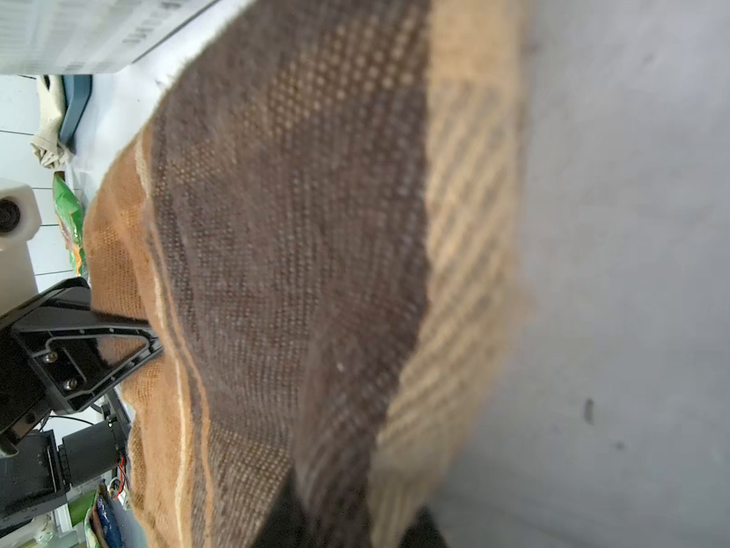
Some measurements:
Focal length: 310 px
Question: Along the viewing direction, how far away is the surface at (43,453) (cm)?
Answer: The depth is 33.1 centimetres.

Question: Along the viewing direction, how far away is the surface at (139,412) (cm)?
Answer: The depth is 17.6 centimetres.

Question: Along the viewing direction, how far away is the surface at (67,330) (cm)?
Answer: The depth is 15.4 centimetres.

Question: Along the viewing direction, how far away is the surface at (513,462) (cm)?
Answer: The depth is 7.3 centimetres.

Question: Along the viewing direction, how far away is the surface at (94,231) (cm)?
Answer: The depth is 15.3 centimetres.

